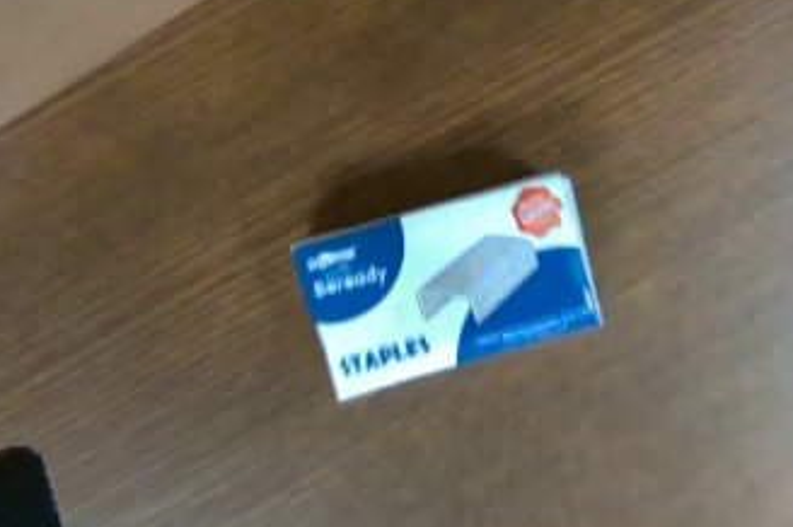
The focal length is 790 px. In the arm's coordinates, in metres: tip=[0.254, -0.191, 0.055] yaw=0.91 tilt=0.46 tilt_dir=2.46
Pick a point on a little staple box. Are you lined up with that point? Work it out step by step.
Little staple box: pixel (450, 286)
Where the gripper would land: (436, 374)
Error right in the picture ≈ 0.002 m
Error up in the picture ≈ 0.020 m
Picture right, in the arm's axes = (cos(yaw), sin(yaw)) = (cos(0.91), sin(0.91)) = (0.614, 0.790)
Picture up, in the arm's axes = (-sin(yaw), cos(yaw)) = (-0.790, 0.614)
Move = error right × picture right + error up × picture up = 0.002 × (0.614, 0.790) + 0.020 × (-0.790, 0.614) = (-0.015, 0.014) m
Goal = tip + move = (0.254, -0.191) + (-0.015, 0.014) = (0.239, -0.177) m
Distance to move = √((-0.015)² + 0.014²) = 0.021 m
Lined up (within 0.02 m)? 0.021 ≥ 0.02, so no
